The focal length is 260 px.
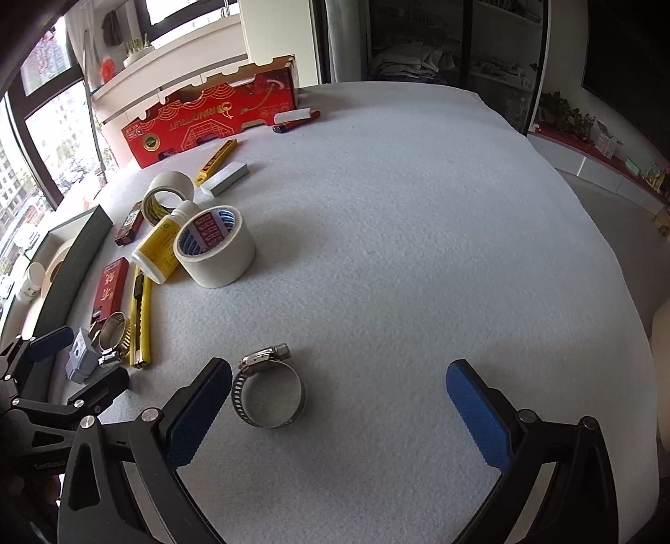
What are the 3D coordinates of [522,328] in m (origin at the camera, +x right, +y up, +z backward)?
(0.113, -0.026, -0.128)

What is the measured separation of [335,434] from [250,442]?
43mm

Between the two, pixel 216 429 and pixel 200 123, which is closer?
pixel 216 429

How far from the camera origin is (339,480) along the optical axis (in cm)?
9.5

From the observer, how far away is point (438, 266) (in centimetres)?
15.7

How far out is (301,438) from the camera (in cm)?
10.7

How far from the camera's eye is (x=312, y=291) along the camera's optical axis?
0.15 meters

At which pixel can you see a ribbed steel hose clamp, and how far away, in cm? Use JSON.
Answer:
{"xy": [268, 391], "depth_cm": 12.1}

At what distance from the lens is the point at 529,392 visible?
0.348ft

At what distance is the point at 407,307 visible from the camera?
143mm

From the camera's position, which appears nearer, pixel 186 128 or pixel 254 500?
pixel 254 500

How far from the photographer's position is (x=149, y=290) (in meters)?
0.16

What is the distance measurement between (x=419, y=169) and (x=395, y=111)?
0.572 feet

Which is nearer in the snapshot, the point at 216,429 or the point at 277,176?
the point at 216,429

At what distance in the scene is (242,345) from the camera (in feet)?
0.45

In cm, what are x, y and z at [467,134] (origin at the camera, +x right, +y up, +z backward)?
(17.2, 20.3, -27.0)

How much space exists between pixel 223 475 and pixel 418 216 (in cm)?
20.9

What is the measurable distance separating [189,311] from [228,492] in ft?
0.38
